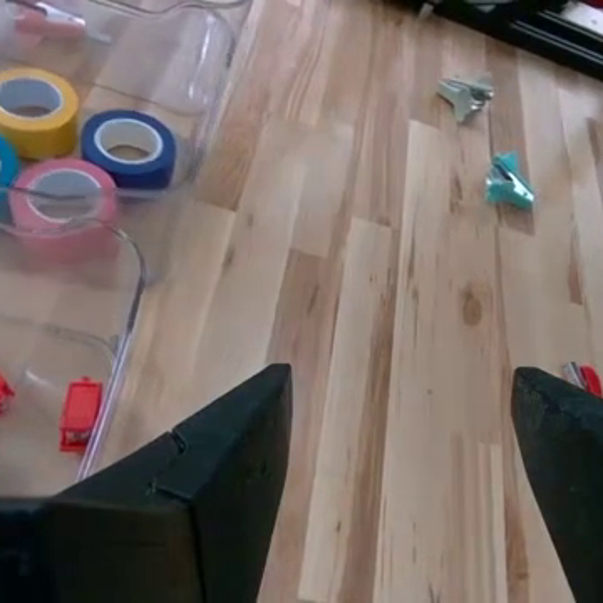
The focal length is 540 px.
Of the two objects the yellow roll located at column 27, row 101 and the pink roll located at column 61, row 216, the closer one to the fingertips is the pink roll.
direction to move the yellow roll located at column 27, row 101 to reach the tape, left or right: right
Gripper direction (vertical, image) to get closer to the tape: up.
